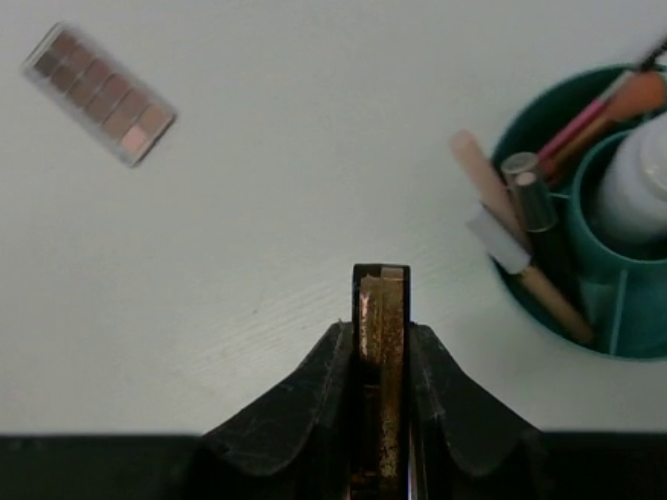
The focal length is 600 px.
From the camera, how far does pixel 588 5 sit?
15.35 inches

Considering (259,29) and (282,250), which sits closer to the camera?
(282,250)

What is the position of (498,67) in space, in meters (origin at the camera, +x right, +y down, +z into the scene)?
(0.112, -0.123, 0.399)

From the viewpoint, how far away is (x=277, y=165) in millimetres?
428

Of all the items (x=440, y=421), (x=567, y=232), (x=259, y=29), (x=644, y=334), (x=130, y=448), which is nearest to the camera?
(x=130, y=448)

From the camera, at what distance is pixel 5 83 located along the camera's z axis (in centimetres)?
49.7

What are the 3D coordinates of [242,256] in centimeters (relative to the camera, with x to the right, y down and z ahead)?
(-6.2, 0.5, 42.4)

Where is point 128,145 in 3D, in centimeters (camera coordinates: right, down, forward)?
(-15.2, -7.8, 46.0)

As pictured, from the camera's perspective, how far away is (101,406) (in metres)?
0.434

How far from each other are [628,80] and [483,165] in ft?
0.285

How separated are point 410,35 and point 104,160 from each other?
24.4cm

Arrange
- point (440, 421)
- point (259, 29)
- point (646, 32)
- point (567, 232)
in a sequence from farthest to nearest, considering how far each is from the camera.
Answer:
point (259, 29), point (646, 32), point (567, 232), point (440, 421)

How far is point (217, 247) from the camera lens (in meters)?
0.430

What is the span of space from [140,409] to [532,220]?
29.8 cm

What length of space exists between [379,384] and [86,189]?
1.303 feet

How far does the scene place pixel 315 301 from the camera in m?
0.406

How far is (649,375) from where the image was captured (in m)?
0.347

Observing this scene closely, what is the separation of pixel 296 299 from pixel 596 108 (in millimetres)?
222

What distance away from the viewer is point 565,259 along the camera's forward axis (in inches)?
11.50

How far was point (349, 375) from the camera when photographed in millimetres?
119

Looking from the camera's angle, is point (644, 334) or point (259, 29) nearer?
point (644, 334)

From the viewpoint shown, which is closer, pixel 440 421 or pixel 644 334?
pixel 440 421

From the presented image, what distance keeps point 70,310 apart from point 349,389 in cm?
38.7
